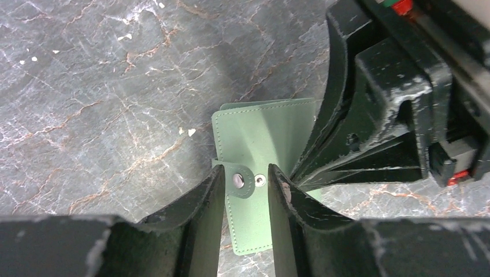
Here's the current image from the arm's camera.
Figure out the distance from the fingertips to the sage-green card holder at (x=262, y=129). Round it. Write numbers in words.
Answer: Four centimetres
